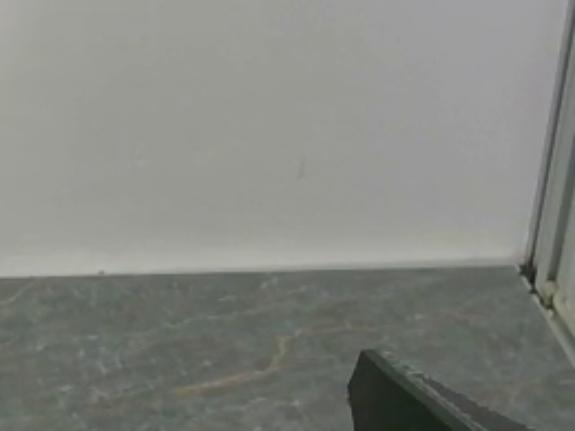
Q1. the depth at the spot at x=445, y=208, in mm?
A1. About 807 mm.

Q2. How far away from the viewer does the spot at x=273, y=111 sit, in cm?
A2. About 74.9 cm.

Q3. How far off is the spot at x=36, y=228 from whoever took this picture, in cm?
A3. About 77.5 cm.

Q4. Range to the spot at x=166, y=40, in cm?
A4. About 71.1 cm.

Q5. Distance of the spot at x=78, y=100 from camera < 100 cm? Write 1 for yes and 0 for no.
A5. 1

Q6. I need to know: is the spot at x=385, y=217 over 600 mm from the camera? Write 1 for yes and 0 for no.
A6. 1

